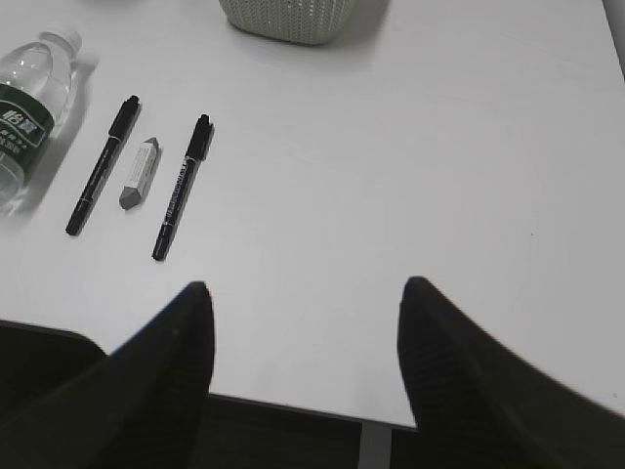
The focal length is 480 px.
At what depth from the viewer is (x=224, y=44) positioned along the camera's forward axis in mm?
477

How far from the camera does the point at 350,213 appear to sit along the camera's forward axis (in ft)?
1.26

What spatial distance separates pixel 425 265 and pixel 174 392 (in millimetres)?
298

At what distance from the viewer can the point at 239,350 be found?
0.33 m

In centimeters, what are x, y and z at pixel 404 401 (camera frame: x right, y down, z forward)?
(5.9, 12.1, 31.5)

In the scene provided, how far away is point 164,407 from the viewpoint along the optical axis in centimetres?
8.2

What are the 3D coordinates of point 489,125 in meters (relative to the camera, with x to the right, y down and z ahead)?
(0.161, -0.083, 0.442)

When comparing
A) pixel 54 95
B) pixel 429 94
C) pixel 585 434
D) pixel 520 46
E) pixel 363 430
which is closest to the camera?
pixel 585 434

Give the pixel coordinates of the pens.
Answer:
[184, 188]

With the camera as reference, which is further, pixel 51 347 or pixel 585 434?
pixel 51 347

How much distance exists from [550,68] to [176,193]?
38.5 centimetres

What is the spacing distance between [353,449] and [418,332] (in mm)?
240

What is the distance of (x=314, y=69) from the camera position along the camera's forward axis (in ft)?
1.53

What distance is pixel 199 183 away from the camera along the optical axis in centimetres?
39.1

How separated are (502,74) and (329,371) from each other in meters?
0.34

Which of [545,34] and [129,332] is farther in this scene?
[545,34]

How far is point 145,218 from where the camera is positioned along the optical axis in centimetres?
37.2

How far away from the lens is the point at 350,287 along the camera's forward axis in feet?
1.16
